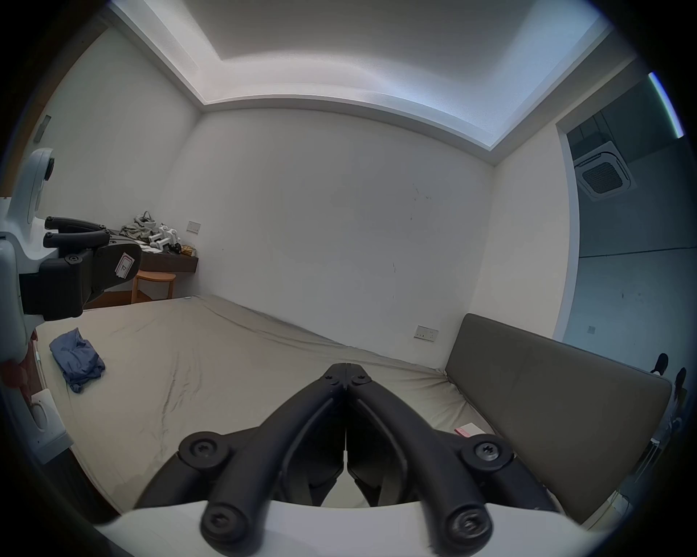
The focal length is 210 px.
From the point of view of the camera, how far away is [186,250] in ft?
4.677

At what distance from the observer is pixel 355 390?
80mm

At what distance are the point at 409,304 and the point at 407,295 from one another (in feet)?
0.222

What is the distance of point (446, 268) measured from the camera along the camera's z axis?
144.5 centimetres

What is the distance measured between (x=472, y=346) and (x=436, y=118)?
184.3 centimetres

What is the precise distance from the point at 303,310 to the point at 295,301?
8.8 cm

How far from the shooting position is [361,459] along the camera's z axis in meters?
0.072

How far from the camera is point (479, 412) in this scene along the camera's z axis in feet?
2.692

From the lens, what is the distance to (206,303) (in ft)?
4.110

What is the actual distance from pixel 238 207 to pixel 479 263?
6.679 ft

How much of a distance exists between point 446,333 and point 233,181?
2189 millimetres

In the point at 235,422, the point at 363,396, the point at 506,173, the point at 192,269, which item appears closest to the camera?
the point at 363,396

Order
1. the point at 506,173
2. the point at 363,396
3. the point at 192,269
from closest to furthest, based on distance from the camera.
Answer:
1. the point at 363,396
2. the point at 506,173
3. the point at 192,269

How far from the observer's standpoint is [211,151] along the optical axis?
151.9 cm

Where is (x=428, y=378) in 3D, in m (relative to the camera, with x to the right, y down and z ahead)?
(0.538, 0.673, 1.221)

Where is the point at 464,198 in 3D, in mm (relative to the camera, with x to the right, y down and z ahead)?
(946, -662, 1433)

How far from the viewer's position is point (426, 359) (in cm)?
145.3

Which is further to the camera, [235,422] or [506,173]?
[506,173]

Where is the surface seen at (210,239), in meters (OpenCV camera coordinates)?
(-1.215, -0.343, 1.527)

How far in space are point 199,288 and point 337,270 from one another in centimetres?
126.9

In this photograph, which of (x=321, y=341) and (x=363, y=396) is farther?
(x=321, y=341)

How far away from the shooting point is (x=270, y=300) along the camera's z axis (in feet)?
4.939
